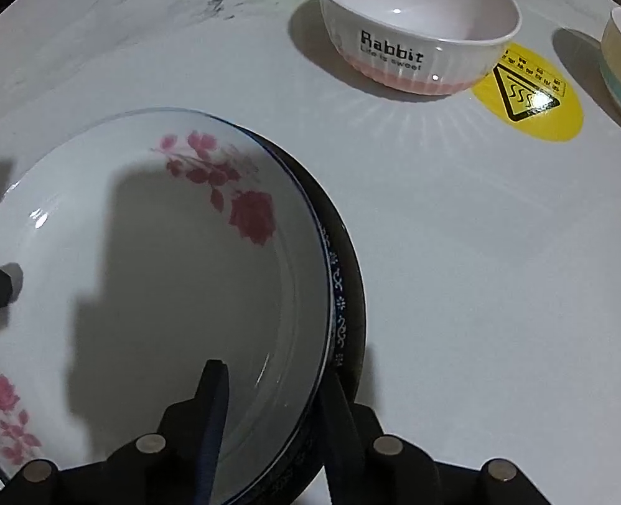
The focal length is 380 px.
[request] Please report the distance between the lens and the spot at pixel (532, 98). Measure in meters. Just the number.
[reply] 0.210
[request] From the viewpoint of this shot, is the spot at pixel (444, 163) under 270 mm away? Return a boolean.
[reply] true
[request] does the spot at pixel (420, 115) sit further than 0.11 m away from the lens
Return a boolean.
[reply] true
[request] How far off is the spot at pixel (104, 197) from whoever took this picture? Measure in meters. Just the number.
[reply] 0.164
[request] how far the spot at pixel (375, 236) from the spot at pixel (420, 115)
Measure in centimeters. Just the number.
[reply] 8.2
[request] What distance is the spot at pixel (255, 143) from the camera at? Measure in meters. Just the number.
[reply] 0.143
